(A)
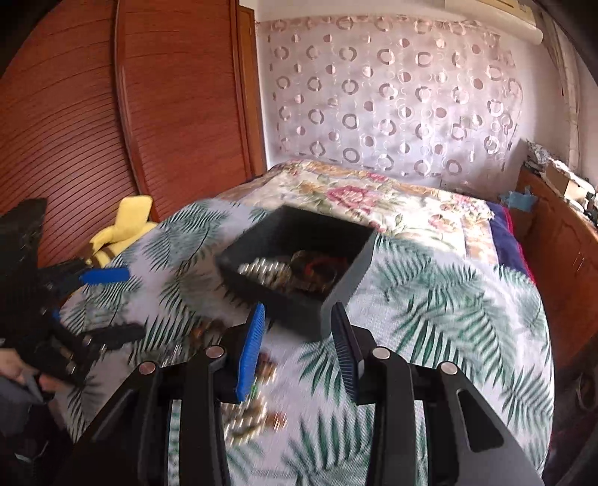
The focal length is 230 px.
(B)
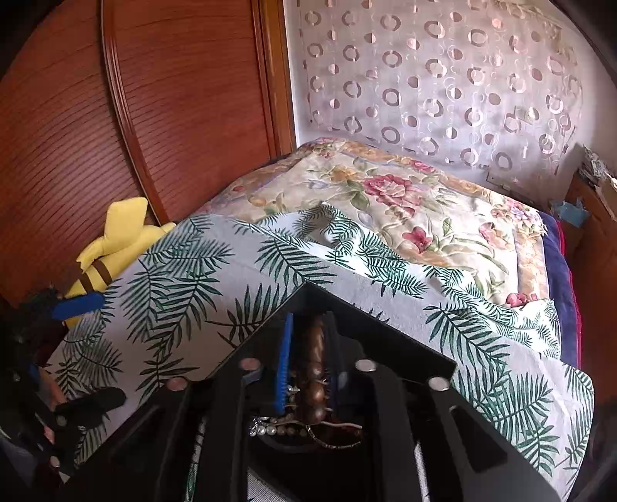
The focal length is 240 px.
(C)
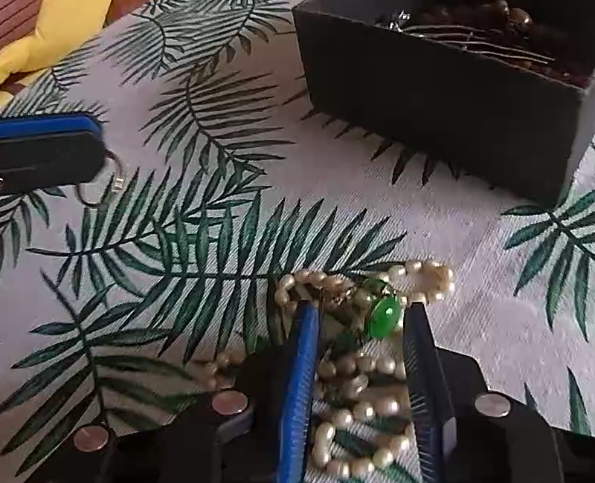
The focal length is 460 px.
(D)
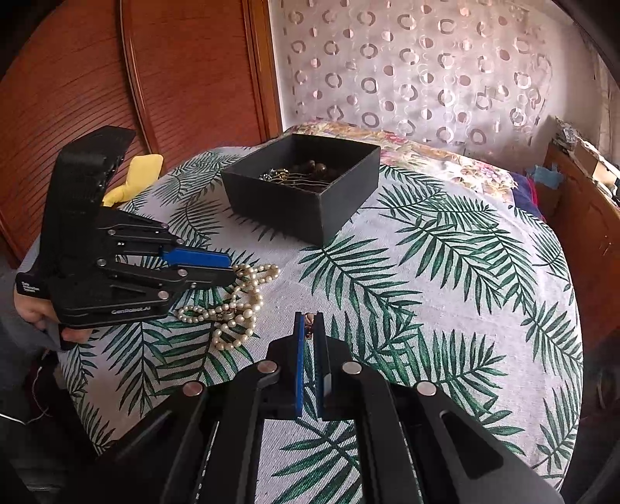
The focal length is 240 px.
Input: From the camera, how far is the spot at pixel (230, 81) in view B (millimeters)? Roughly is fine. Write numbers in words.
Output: seven hundred seventy-one millimetres
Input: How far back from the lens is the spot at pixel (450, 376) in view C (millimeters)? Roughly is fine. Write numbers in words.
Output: ninety-one millimetres
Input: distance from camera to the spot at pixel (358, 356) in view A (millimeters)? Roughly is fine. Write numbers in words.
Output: seventy-eight millimetres
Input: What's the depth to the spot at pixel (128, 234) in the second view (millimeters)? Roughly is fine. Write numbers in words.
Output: four hundred seventy-six millimetres
